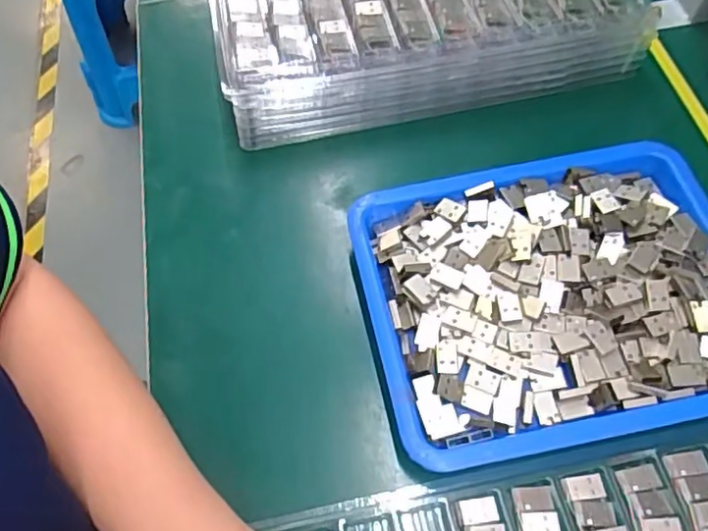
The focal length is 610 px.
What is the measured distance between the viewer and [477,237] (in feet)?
1.24

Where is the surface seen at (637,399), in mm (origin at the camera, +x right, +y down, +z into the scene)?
(150, 71, 331)

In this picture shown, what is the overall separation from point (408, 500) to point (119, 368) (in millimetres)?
167

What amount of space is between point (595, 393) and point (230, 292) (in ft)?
0.73

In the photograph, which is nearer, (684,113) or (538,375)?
(538,375)

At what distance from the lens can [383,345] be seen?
34.2 cm

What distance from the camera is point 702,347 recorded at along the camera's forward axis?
1.133 ft

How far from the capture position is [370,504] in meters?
0.32

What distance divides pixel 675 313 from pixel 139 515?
0.990 feet

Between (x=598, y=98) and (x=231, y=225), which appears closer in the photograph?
(x=231, y=225)

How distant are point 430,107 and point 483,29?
6.1 cm

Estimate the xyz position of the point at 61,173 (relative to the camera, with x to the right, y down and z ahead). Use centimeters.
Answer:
(-67.6, -21.3, 139.1)

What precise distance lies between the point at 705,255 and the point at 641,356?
0.07m

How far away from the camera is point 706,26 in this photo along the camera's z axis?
1.571ft

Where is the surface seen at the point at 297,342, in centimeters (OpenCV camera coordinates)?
(-3.6, 4.8, 37.9)

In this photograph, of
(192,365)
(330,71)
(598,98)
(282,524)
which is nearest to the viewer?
(282,524)

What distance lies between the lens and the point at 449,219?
0.38m

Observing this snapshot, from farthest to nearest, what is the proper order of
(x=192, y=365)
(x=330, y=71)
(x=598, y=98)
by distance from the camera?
(x=598, y=98), (x=330, y=71), (x=192, y=365)

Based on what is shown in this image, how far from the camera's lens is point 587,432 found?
1.038 feet

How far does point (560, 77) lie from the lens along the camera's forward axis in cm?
45.0

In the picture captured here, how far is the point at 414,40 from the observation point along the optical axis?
422 mm

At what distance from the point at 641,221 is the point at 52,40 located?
1672mm

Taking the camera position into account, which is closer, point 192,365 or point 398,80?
point 192,365
